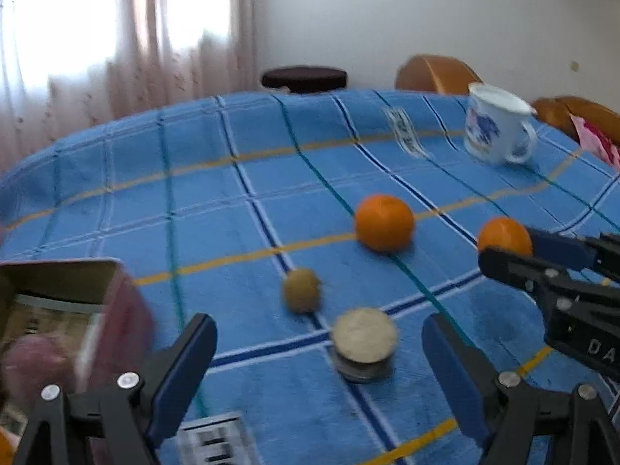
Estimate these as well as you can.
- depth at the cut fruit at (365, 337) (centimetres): 14
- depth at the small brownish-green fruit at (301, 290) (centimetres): 18
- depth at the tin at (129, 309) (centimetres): 14
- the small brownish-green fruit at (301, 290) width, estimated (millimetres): 24
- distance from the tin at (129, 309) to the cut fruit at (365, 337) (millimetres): 128
